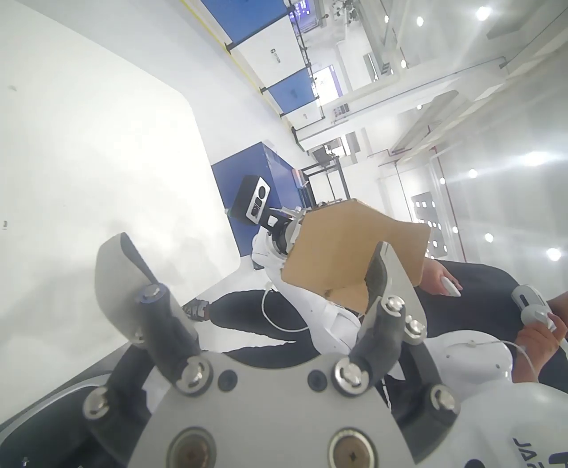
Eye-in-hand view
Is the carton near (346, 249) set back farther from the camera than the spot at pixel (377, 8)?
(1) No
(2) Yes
(1) No
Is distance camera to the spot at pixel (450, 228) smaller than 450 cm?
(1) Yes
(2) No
(2) No
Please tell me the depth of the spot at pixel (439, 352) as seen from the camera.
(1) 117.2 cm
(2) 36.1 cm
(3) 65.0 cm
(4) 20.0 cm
(2) 36.1 cm
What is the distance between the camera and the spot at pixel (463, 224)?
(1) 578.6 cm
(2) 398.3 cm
(1) 578.6 cm
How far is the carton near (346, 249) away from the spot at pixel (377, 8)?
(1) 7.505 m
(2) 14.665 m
(1) 7.505 m
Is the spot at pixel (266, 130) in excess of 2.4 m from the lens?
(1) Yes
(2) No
(1) Yes
